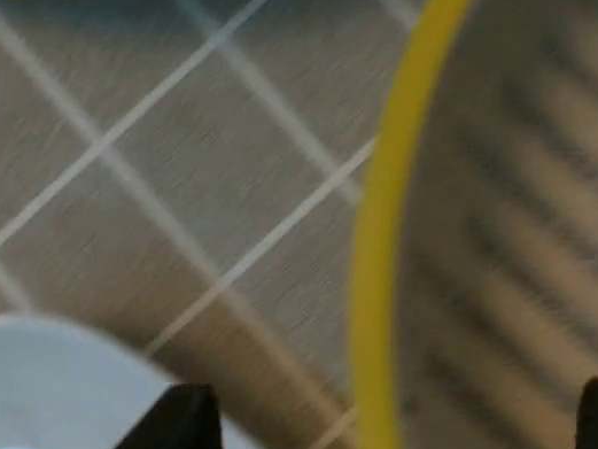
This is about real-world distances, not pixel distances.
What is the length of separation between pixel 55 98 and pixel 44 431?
0.244ft

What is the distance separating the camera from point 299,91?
0.775 ft

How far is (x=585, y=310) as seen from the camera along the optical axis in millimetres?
238

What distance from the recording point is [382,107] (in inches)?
9.27

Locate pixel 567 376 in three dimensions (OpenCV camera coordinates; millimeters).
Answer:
(62, 35, 239)

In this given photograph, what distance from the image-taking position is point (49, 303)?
0.24 metres

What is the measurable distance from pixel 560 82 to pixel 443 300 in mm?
56

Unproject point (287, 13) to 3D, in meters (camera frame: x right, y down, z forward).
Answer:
(-0.003, -0.048, 0.236)

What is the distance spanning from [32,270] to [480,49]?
0.11m

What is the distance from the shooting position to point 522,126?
0.23 metres

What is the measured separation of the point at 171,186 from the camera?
0.785 ft

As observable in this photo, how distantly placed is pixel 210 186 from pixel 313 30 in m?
0.04

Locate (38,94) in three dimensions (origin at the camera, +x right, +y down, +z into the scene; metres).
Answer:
(-0.059, -0.030, 0.239)

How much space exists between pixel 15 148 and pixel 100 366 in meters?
0.05

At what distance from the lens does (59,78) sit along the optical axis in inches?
9.40

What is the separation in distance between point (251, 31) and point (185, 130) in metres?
0.03

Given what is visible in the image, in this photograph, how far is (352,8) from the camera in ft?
0.77

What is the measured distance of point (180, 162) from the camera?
0.784ft
